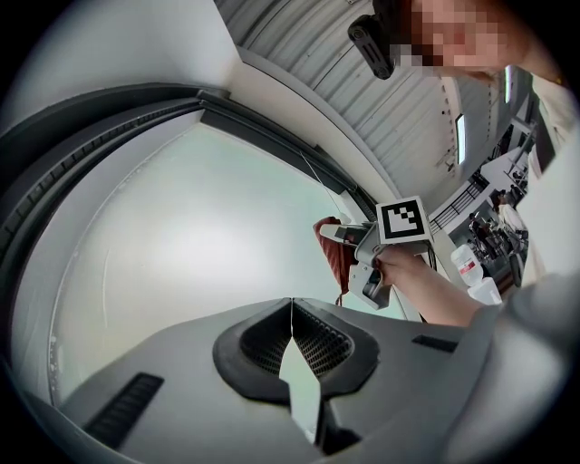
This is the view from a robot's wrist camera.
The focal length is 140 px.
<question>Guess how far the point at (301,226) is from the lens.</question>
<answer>~12.5 in</answer>
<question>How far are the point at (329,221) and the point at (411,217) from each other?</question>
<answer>~5.9 in</answer>
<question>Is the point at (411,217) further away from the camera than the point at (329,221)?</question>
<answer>No</answer>
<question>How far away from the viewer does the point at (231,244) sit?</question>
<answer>~7.2 in</answer>
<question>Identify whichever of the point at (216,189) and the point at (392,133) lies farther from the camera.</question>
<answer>The point at (392,133)</answer>
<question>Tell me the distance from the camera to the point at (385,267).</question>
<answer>~6.9 in</answer>
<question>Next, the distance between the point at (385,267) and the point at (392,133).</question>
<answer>~88.3 in</answer>
